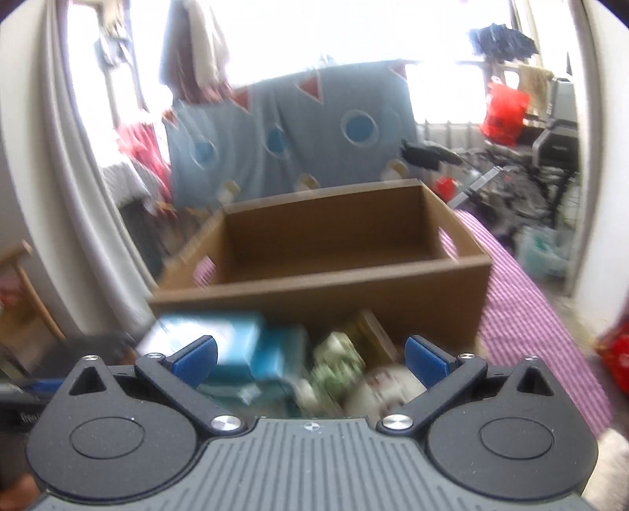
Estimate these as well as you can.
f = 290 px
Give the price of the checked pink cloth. Can't tell the price from the photo.
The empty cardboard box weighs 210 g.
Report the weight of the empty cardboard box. 210 g.
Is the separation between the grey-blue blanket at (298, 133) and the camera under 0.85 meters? no
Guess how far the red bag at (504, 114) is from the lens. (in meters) approx. 1.010 meters
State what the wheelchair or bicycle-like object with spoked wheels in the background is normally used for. Getting around on wheels.
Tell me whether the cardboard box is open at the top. Yes, the cardboard box is open at the top.
